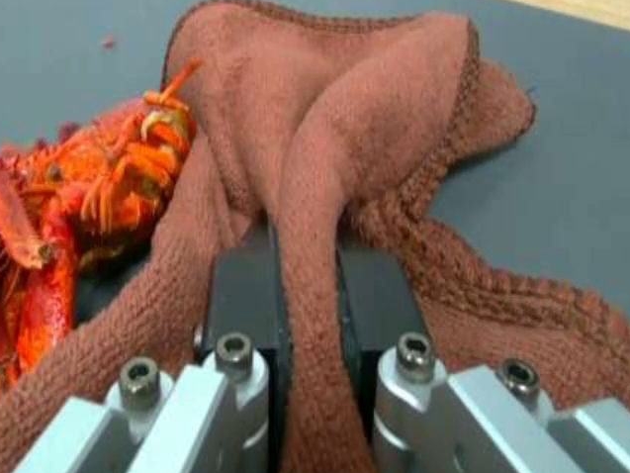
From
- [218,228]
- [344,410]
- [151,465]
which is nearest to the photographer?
[151,465]

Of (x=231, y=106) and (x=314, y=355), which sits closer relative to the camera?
(x=314, y=355)

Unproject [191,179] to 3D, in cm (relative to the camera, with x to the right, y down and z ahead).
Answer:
(-3.7, -1.3, 14.1)

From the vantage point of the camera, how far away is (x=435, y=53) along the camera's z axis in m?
0.170

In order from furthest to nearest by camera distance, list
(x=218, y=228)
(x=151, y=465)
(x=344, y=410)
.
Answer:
(x=218, y=228), (x=344, y=410), (x=151, y=465)

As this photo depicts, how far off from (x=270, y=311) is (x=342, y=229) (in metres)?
0.034

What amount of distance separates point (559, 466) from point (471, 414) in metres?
0.011

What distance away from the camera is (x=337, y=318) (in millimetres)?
102

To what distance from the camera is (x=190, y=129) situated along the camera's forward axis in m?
0.157

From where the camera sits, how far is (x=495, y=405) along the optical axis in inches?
2.91

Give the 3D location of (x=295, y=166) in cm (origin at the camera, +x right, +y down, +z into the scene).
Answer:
(-0.5, -1.4, 12.5)

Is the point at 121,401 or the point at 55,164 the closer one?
the point at 121,401

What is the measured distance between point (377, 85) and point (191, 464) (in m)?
0.105

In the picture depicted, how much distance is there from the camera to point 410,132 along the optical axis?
153 mm

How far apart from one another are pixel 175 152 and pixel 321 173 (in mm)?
58

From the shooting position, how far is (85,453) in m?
0.066

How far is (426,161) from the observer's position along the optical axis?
0.545ft

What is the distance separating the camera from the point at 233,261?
10.8 cm

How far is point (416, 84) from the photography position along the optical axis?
15.6cm

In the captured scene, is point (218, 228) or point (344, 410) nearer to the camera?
point (344, 410)

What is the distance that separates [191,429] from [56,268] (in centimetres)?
8.4

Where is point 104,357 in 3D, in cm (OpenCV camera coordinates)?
(-4.7, 2.0, 10.3)
